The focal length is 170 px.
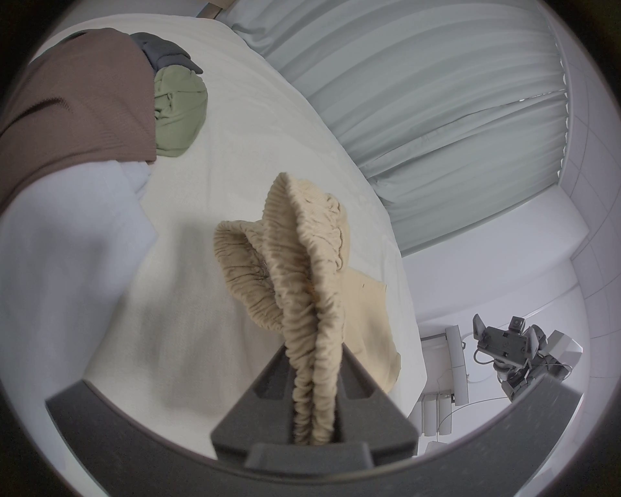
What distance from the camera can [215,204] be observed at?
164mm

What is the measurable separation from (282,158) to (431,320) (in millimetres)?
2490

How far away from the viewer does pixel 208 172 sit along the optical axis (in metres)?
0.17

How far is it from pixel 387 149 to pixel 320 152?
2.803 ft

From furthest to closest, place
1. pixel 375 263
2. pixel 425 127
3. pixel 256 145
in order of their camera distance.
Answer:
pixel 425 127 → pixel 375 263 → pixel 256 145

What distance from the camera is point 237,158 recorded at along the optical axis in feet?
0.69

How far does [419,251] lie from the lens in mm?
1926

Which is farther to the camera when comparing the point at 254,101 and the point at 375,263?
the point at 375,263

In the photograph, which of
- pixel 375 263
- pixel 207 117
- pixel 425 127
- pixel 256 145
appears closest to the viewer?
pixel 207 117

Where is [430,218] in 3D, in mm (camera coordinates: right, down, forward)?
(1257, -320, 1521)

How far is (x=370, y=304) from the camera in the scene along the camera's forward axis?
0.35 metres

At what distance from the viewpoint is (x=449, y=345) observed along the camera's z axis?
1521 millimetres

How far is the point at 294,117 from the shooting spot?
474mm

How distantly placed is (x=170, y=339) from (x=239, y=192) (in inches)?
6.78

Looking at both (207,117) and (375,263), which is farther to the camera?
(375,263)

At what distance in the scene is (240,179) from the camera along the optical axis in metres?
0.20

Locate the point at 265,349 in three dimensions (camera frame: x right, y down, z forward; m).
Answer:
(-0.045, 0.100, 0.150)

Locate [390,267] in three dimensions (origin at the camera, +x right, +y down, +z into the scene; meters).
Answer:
(0.362, 0.084, 0.712)

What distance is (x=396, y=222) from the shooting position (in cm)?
163.1

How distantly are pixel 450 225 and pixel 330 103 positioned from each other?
68.06 inches

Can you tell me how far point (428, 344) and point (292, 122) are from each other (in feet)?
9.22

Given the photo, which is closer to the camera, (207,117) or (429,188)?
(207,117)

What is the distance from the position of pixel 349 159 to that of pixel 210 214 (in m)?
1.07
